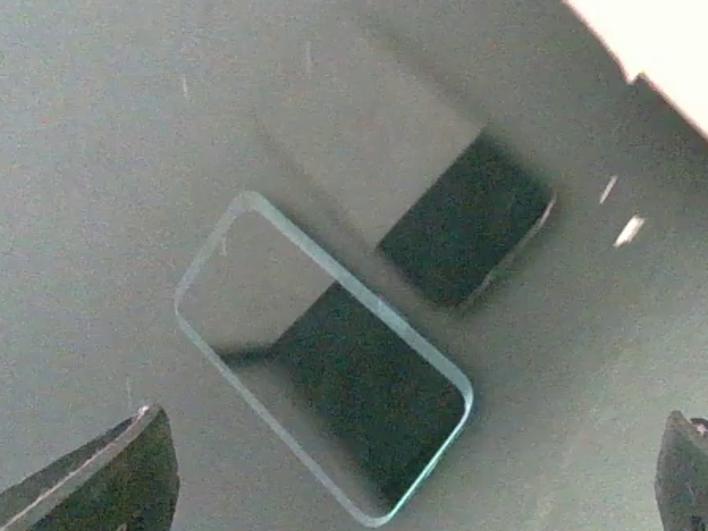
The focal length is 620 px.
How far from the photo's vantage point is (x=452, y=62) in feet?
0.891

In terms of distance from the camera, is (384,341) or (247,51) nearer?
(384,341)

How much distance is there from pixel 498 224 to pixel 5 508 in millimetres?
203

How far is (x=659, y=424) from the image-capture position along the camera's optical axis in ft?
0.700

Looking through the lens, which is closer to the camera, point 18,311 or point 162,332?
point 162,332

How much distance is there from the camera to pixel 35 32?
422 mm

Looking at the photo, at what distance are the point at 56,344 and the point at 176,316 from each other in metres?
0.090

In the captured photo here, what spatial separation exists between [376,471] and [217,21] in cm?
24.9

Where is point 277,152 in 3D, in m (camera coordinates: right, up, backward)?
(-0.037, 0.055, -0.308)

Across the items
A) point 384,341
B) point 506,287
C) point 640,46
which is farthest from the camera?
point 384,341

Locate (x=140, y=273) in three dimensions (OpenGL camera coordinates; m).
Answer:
(-0.113, -0.004, -0.343)

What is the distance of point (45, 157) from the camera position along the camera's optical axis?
0.397 m

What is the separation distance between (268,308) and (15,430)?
18.6 cm

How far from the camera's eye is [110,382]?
1.123ft

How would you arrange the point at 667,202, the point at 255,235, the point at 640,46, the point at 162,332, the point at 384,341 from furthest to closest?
the point at 162,332
the point at 255,235
the point at 384,341
the point at 667,202
the point at 640,46

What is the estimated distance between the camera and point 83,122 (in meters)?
0.385

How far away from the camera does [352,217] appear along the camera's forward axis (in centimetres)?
27.8

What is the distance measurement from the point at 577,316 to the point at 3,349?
33.1 cm

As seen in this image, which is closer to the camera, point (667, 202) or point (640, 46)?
point (640, 46)

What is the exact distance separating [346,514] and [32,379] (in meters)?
0.210

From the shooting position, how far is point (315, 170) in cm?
29.1

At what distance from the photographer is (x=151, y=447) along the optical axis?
9.1 cm

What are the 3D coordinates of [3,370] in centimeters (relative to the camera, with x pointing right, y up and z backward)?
(-20.4, -6.1, -38.5)
